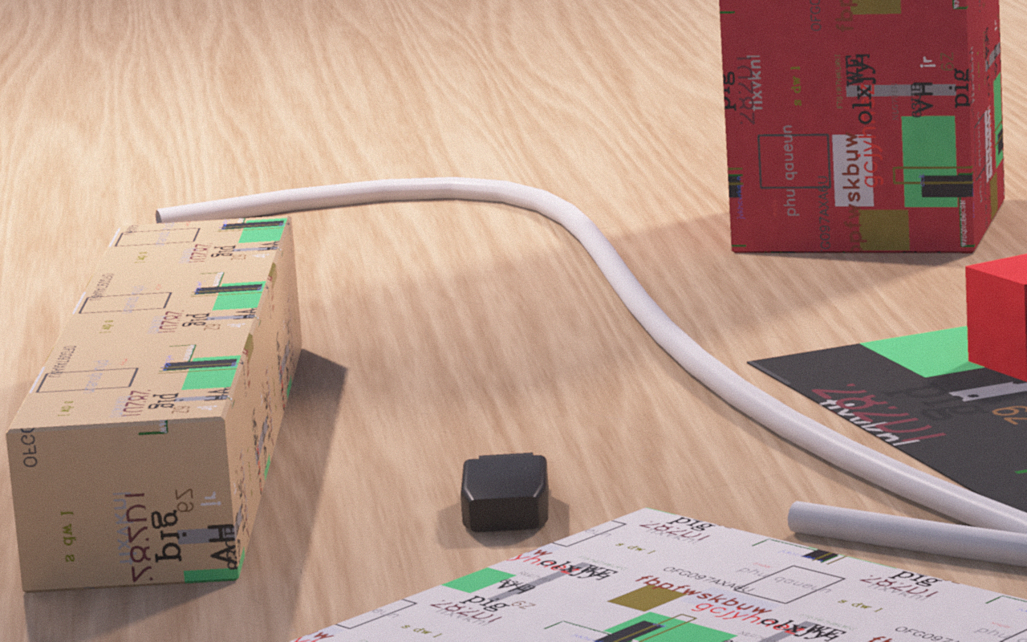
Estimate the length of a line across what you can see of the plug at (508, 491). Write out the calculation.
Actual size ≈ 1.9 cm
Edge pixels: (461, 494), (548, 489)
Apparent size = √((548 - 461)² + (494 - 489)²) = 87 px
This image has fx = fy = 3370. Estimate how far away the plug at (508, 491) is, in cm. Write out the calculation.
Depth = focal length × actual size / apparent size = 3370 × 1.9 / 87 = 73.6 cm
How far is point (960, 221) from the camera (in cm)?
95.2
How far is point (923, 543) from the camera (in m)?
0.703
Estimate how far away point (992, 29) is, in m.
0.986
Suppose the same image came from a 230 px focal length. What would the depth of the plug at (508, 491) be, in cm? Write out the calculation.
Depth = focal length × actual size / apparent size = 230 × 1.9 / 87 = 5.0 cm
